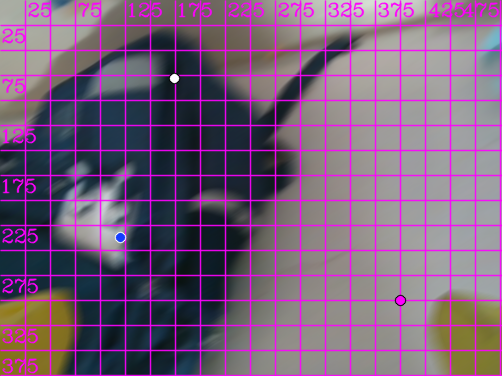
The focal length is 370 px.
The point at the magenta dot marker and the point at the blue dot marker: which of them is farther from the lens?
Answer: the point at the blue dot marker
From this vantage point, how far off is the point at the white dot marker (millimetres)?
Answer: roughly 298 millimeters
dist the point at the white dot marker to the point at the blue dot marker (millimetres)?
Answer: roughly 139 millimeters
